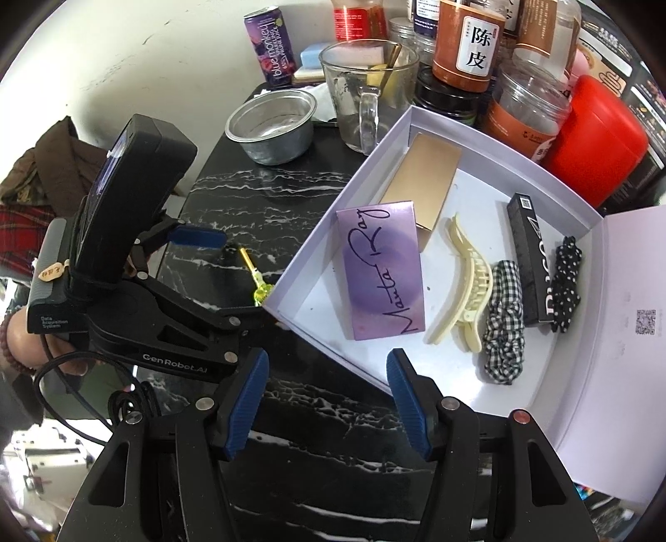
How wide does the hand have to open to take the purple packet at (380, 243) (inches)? Approximately 1.9 inches
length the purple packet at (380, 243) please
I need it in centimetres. Approximately 8.8 centimetres
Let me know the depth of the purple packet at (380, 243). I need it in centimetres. Approximately 15.9 centimetres
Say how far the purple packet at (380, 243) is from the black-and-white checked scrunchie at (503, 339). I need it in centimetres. Approximately 11.2 centimetres
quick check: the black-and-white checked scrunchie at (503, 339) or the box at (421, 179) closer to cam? The black-and-white checked scrunchie
